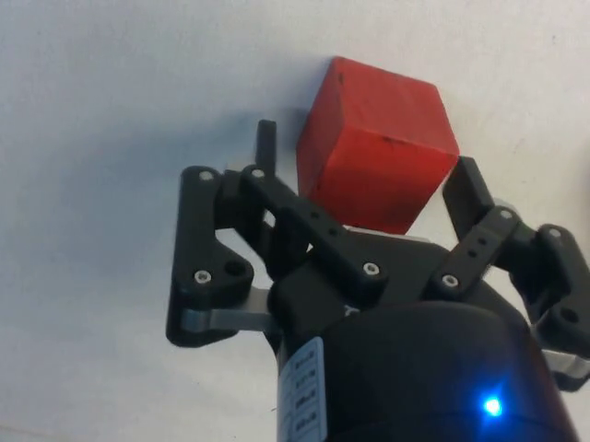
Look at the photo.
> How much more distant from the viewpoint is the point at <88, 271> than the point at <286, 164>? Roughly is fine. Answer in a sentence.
Along the optical axis, the point at <88, 271> lies beyond the point at <286, 164> by 5 cm.
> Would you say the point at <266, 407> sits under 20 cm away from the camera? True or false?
false
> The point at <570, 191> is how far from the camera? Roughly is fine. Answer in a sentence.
From the viewpoint of this photo, the point at <570, 191> is 30 cm away.
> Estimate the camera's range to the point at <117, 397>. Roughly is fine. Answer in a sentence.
Seen from the camera, the point at <117, 397> lies at a depth of 44 cm.
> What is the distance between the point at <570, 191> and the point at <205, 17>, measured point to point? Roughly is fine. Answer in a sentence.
Between the point at <570, 191> and the point at <205, 17>, the distance is 21 cm.
